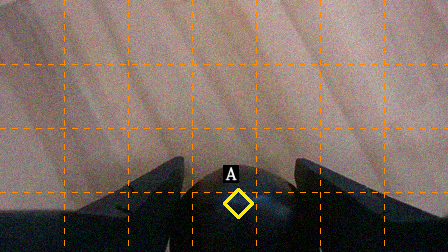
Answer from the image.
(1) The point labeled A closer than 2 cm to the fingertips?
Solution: No.
